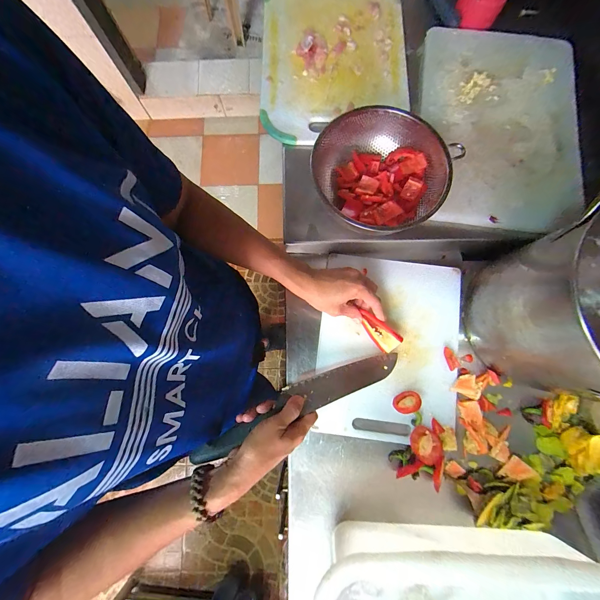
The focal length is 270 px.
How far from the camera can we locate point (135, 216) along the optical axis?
19.0cm

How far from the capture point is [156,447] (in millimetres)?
218

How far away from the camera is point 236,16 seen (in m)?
1.33

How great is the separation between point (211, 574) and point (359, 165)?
4.875 ft

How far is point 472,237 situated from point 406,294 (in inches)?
5.44

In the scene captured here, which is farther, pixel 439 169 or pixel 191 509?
pixel 439 169

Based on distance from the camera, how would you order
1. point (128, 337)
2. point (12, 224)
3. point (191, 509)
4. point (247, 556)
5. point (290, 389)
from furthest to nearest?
1. point (247, 556)
2. point (290, 389)
3. point (191, 509)
4. point (128, 337)
5. point (12, 224)

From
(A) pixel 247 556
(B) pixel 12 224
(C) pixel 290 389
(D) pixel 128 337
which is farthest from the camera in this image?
(A) pixel 247 556

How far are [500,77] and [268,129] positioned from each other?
1.309ft

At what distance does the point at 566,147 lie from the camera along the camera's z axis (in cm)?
42.6

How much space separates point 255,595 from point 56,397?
1348 millimetres

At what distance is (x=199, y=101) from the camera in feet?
4.35

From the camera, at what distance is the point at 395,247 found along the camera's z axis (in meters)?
0.44

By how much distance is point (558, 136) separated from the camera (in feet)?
1.41

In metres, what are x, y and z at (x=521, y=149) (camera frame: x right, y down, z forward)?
(0.355, -0.241, 0.435)

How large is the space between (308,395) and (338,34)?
0.61m

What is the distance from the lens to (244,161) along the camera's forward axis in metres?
1.40

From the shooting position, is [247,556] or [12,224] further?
[247,556]

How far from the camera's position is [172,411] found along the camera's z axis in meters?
0.23

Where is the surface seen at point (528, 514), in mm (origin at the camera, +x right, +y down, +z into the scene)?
(305, 287, 364)

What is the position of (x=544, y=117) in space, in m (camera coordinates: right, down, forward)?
(0.399, -0.298, 0.443)

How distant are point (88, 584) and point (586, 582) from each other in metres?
0.46

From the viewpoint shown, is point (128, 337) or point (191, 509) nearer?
point (128, 337)
